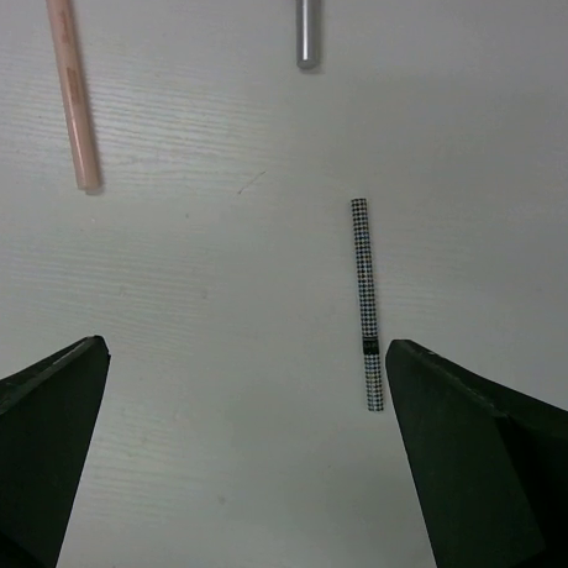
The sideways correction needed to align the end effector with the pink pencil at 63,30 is 11.4 cm to the left.
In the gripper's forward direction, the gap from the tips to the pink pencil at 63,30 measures 23.2 cm.
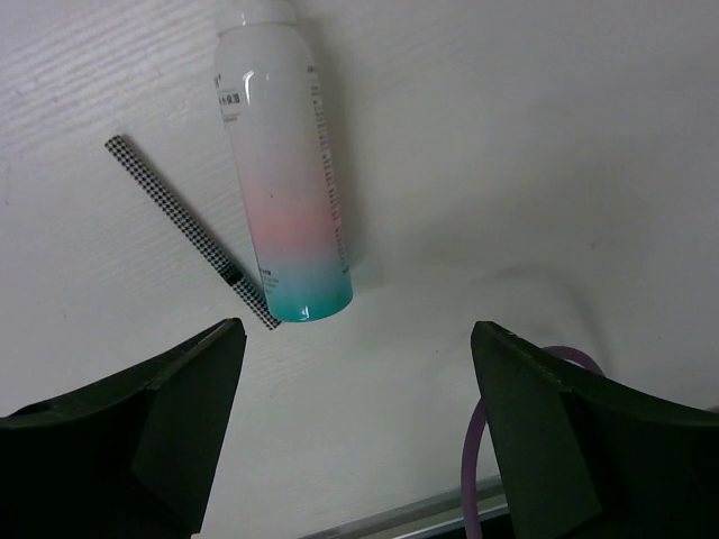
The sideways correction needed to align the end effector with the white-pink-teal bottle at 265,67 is 3.6 cm to the left.
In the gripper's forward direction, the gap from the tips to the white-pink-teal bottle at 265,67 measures 9.1 cm.
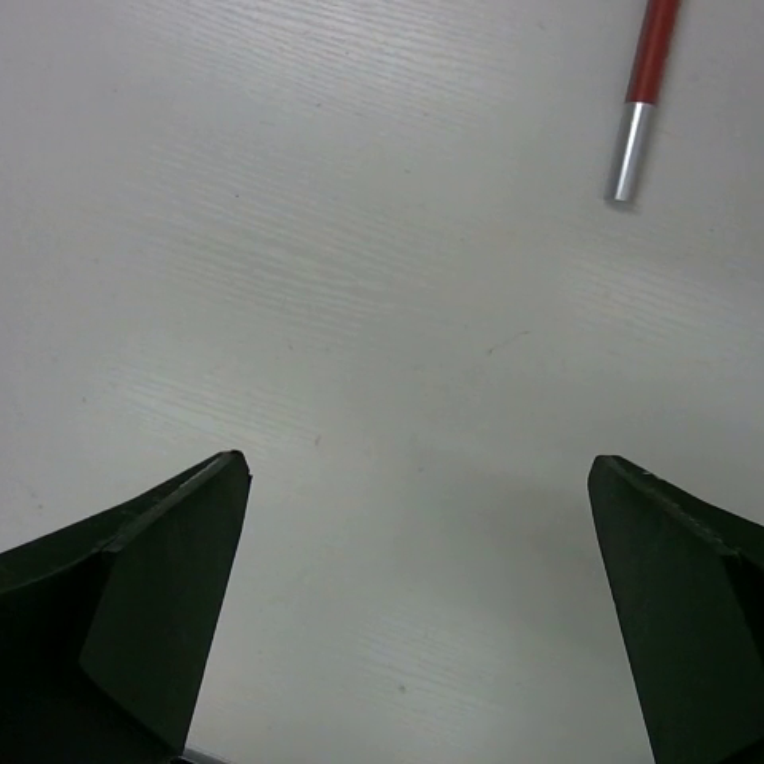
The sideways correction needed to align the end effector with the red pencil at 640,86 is 9.0 cm to the right.
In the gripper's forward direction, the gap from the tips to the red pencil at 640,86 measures 17.3 cm.
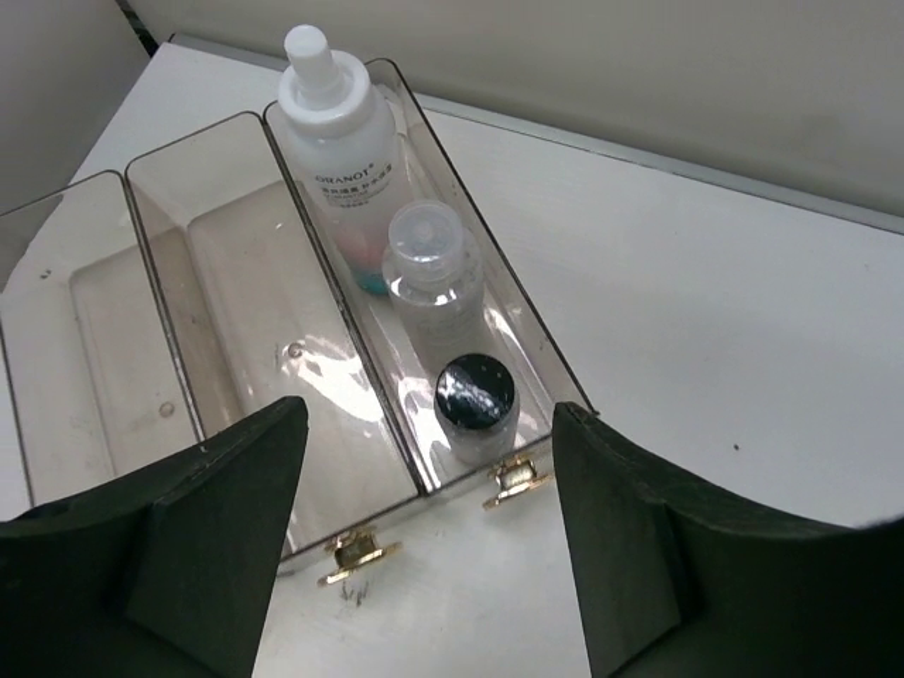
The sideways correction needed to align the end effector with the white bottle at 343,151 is 3.3 cm to the left.
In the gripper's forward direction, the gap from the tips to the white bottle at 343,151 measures 10.2 cm.
